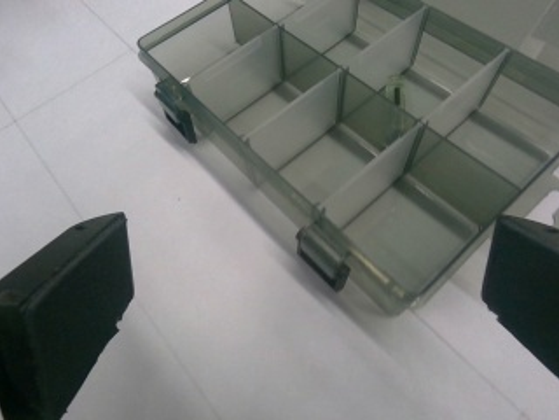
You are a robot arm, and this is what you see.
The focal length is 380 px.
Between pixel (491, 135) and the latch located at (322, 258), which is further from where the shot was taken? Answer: pixel (491, 135)
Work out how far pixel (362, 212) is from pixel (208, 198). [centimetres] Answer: 8.2
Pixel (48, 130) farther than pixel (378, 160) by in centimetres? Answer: 7.9
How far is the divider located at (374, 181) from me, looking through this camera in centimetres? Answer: 17.4
